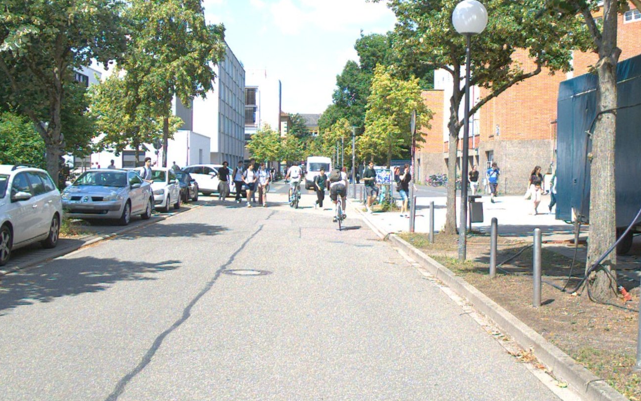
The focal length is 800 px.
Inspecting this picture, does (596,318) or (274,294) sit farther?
(274,294)

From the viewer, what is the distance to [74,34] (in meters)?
17.7

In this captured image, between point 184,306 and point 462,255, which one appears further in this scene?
point 462,255

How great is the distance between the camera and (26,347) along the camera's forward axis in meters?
7.11

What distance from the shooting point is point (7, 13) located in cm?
1604

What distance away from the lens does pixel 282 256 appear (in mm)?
14626

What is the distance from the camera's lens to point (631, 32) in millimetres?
42291

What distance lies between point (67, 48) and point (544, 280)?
40.8 ft

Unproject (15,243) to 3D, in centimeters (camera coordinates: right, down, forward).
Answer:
(-485, 64, 1285)

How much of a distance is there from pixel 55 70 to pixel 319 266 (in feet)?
26.0

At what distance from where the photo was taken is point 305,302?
9.44 m

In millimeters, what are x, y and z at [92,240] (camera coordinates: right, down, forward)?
(-4767, 783, 16865)

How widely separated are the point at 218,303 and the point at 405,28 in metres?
10.8

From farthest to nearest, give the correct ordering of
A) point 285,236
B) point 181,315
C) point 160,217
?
point 160,217
point 285,236
point 181,315

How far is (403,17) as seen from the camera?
18343mm

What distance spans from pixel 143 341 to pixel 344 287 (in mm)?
3880

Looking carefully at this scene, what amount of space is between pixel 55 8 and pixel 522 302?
38.1ft

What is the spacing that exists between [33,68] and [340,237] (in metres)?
7.84

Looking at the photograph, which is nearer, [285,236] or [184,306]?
[184,306]

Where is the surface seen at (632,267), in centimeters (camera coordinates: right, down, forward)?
(445, 91, 1142)

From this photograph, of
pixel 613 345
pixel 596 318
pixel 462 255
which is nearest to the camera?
pixel 613 345

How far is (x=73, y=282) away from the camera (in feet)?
36.5

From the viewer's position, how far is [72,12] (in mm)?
15887
